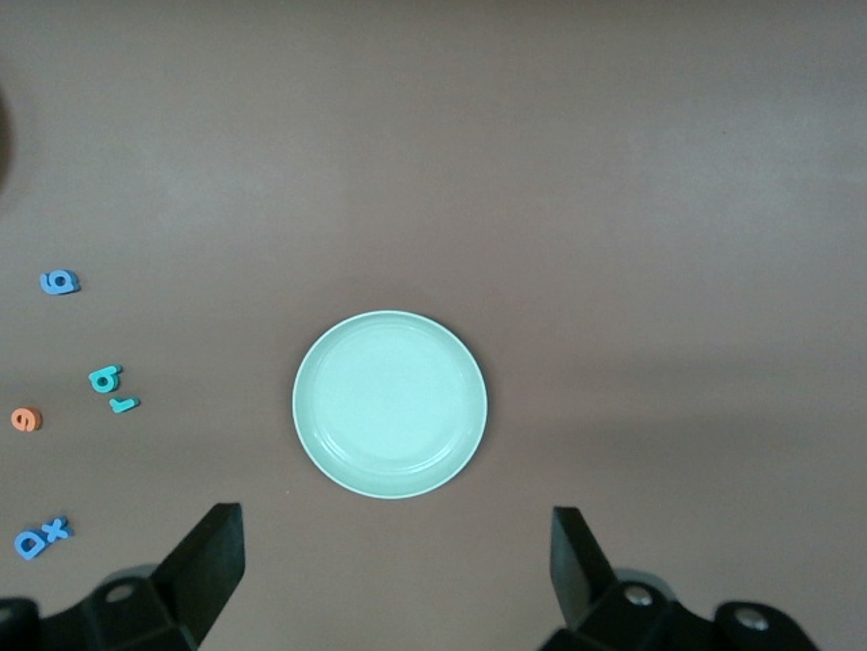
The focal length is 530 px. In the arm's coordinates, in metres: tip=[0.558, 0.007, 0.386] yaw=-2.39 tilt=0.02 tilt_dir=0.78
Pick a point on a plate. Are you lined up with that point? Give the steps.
Plate: at (389, 399)
Where the gripper would land: (432, 342)
Offset right in the image ≈ -0.045 m
Offset up in the image ≈ -0.060 m
Image right, in the arm's axes = (cos(yaw), sin(yaw)) = (cos(-2.39), sin(-2.39)) = (-0.731, -0.683)
Image up, in the arm's axes = (-sin(yaw), cos(yaw)) = (0.683, -0.731)
Move = offset right * image right + offset up * image up = -0.045 * (-0.731, -0.683) + (-0.060) * (0.683, -0.731) = (-0.008, 0.075) m
New position = tip + move = (0.558, 0.007) + (-0.008, 0.075) = (0.550, 0.082) m
Distance to move = sqrt((-0.008)^2 + 0.075^2) = 0.075 m
Lined up (within 0.02 m)? 0.075 >= 0.02, so no
